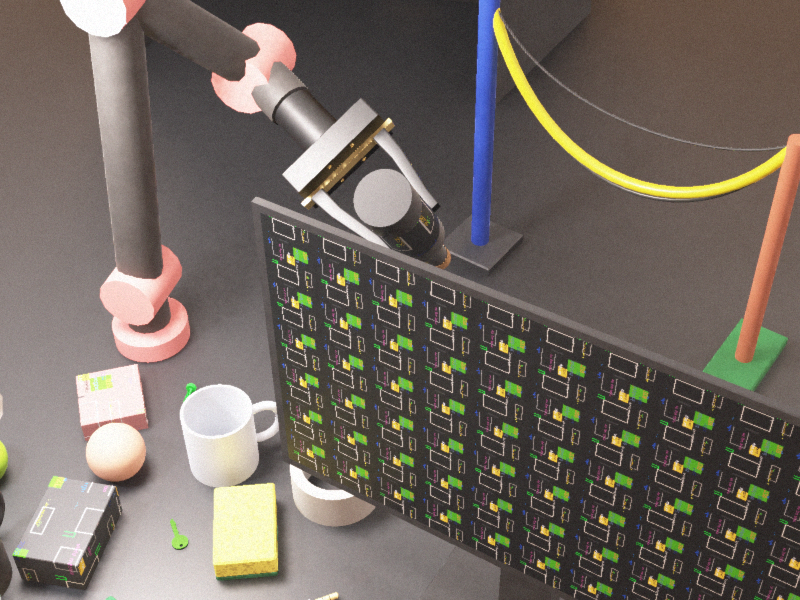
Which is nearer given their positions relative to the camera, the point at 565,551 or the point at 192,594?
the point at 565,551

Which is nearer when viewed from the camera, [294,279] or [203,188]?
[294,279]

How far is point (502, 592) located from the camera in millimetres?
1226

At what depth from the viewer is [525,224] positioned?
5.714 feet

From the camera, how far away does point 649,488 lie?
0.992 m

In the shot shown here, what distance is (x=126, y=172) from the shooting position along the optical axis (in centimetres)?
136.1

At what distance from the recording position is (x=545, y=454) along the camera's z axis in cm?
103.8

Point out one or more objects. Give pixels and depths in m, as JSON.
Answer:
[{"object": "mug", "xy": [218, 419], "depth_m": 1.441}, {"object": "box", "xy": [68, 533], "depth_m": 1.307}]

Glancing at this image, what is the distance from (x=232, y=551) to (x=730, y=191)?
0.681m

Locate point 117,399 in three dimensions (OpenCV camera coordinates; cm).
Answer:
(-33.8, 11.9, 146.8)

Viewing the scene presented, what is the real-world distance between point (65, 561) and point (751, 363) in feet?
2.760

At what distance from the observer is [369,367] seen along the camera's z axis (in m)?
1.099

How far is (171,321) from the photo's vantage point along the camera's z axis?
5.107 feet

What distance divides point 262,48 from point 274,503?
20.09 inches

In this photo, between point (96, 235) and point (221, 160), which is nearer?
point (96, 235)

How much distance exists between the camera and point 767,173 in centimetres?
134.2

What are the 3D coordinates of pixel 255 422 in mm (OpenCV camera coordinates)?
(-174, 147, 1477)

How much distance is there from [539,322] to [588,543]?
248 millimetres
